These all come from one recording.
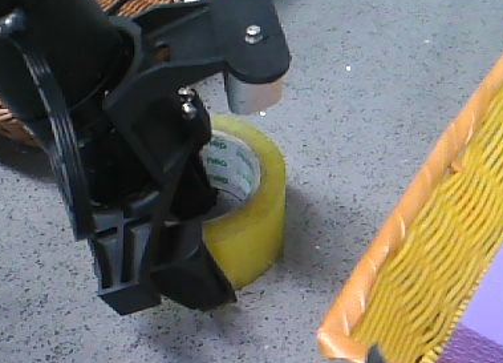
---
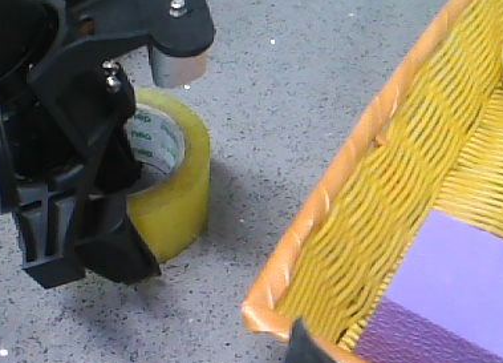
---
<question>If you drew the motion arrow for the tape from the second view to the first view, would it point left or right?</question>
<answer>right</answer>
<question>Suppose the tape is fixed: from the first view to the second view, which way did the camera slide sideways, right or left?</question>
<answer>right</answer>
